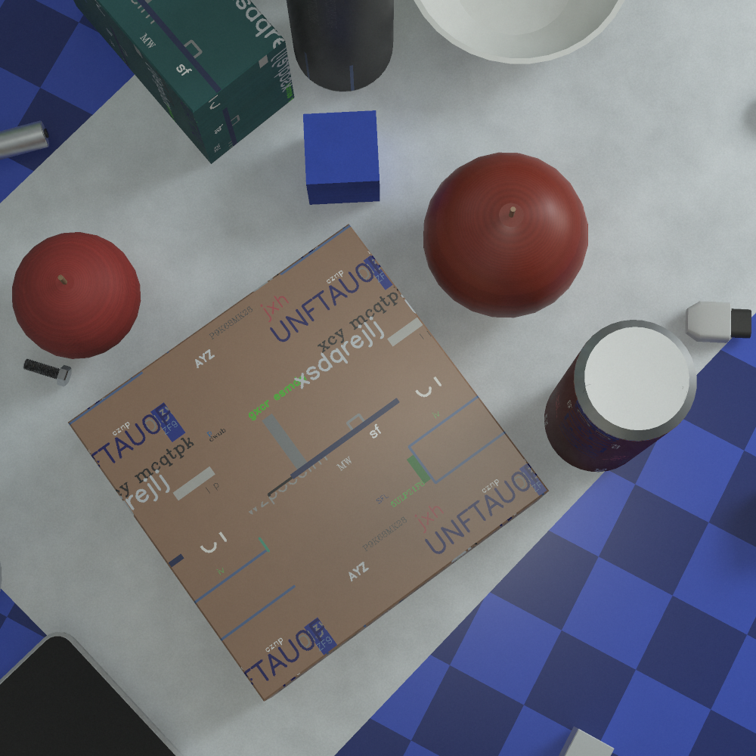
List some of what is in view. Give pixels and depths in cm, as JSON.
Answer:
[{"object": "can", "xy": [620, 395], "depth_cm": 66.3}, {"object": "bolt", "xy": [49, 371], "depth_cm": 79.4}]

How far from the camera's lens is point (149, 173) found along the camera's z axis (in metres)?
0.819

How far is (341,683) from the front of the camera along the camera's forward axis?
0.775 meters

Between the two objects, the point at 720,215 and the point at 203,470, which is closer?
the point at 203,470

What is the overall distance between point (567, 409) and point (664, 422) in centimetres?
5.5

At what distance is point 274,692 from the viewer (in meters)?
0.718

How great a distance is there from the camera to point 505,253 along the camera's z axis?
2.415 feet

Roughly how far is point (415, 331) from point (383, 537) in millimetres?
100

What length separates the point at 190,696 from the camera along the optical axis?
0.774 meters

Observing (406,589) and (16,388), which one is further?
(16,388)

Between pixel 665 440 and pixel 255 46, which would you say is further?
pixel 665 440

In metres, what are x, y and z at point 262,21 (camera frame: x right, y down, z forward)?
(-0.056, -0.172, 0.746)

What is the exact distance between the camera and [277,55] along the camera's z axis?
2.478 ft

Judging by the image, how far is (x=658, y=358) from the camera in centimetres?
66.6

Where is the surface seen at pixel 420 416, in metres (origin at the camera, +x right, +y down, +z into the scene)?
(0.020, 0.018, 0.739)

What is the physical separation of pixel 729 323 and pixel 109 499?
33.0cm

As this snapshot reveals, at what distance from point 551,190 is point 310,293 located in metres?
0.126

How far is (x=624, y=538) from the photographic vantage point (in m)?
0.787
